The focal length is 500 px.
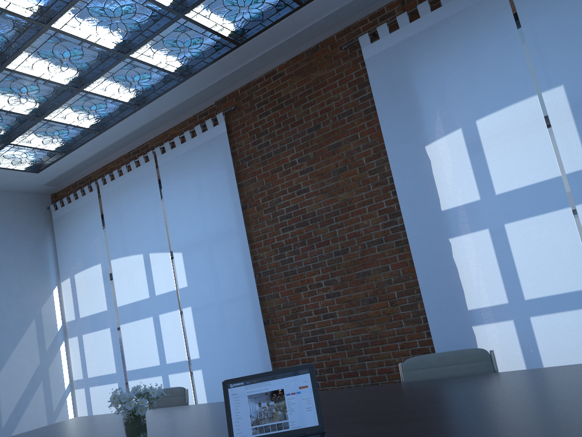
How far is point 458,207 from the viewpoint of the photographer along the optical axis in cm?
428

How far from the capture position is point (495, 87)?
4.13m

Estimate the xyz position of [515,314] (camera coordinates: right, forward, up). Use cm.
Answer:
(179, 402, -60)

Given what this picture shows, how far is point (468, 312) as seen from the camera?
13.9ft

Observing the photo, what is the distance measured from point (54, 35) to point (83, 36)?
0.23 m

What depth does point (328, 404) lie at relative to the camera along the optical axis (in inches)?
104

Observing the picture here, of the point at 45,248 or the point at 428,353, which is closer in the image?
the point at 428,353

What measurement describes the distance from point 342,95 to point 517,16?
5.56 feet

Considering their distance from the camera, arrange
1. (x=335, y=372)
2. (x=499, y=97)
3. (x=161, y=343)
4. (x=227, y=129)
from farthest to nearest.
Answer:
(x=161, y=343)
(x=227, y=129)
(x=335, y=372)
(x=499, y=97)

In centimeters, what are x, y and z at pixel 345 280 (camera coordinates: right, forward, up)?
(54, 498, -41)

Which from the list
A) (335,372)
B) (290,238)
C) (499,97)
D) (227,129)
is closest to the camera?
(499,97)

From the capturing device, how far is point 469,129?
13.9ft

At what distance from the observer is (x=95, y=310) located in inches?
284

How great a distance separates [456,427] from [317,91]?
13.5ft

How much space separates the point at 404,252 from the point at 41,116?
4.19m

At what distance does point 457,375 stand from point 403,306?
5.90 ft

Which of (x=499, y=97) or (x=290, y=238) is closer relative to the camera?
(x=499, y=97)

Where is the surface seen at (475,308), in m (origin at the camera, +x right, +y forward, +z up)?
(1.54, 4.19, -0.58)

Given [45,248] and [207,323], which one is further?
[45,248]

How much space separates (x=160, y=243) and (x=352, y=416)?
4.68 meters

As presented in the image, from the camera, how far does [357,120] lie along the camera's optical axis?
16.2 ft

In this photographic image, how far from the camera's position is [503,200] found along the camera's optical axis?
13.4ft

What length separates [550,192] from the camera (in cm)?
389
